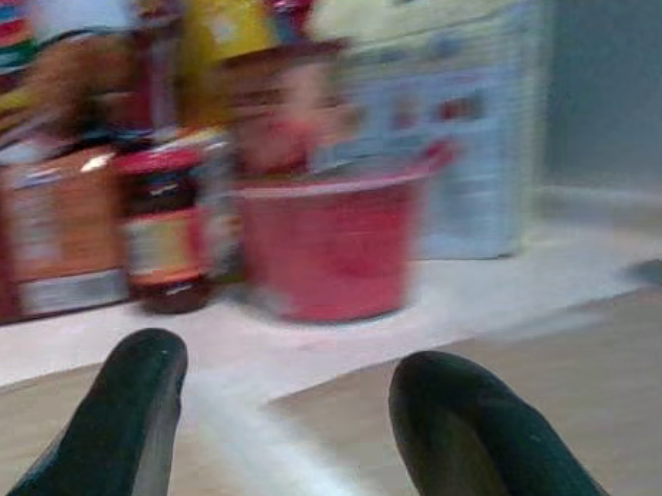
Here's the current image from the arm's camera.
Quick check: width of the jar @ column 163, row 216?
5.2 cm

The length of the jar @ column 163, row 216 is what?
10.8 cm

